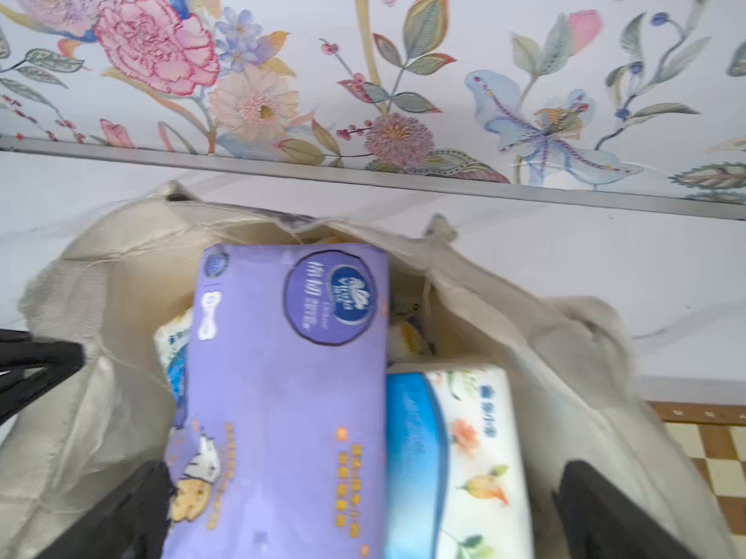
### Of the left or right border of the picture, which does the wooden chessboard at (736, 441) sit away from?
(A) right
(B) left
B

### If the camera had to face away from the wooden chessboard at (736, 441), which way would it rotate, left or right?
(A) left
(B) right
A

